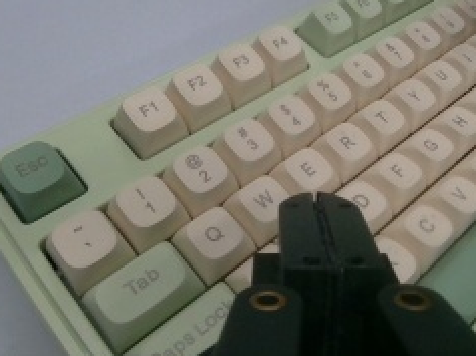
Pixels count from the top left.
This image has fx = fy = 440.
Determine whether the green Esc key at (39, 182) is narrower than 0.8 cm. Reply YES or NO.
NO.
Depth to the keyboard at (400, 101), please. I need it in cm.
~16.2 cm.
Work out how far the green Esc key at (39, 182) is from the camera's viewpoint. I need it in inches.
~4.7 in.
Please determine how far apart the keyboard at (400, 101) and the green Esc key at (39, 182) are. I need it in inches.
~4.9 in.
